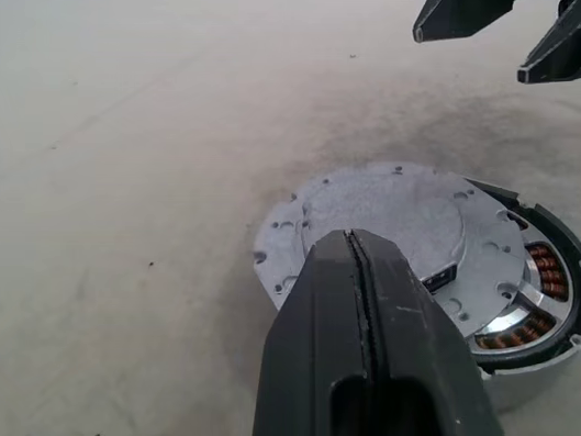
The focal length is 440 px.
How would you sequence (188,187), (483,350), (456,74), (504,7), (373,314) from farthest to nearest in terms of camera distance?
(456,74)
(188,187)
(504,7)
(483,350)
(373,314)

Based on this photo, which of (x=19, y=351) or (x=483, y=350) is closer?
(x=483, y=350)

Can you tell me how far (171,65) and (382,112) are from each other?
0.184 meters

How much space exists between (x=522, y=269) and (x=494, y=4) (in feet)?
0.386

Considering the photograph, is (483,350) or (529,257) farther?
(529,257)

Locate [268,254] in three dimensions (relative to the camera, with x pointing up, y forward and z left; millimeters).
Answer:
(-12, 146, 7)

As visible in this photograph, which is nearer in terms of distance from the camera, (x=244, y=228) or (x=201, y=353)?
(x=201, y=353)

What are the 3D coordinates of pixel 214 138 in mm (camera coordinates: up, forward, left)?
(48, 263, 46)

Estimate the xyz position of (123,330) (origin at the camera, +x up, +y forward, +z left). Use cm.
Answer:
(-4.2, 16.2, 6.2)

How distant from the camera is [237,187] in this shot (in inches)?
8.83

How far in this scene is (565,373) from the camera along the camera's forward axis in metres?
0.141

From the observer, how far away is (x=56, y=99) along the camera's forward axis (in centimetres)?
31.5

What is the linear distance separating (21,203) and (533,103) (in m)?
0.317

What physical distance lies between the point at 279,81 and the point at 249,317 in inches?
8.36

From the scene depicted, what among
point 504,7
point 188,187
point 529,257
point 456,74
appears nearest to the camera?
point 529,257

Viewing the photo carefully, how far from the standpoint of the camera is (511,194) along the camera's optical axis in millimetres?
170

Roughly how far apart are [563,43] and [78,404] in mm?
196

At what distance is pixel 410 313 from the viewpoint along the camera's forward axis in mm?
66

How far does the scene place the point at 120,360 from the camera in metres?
0.153

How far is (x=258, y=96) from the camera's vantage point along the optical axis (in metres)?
0.306

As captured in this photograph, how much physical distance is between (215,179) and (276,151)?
0.041m

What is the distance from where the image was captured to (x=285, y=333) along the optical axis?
0.066 m

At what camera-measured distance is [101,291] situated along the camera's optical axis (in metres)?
0.177
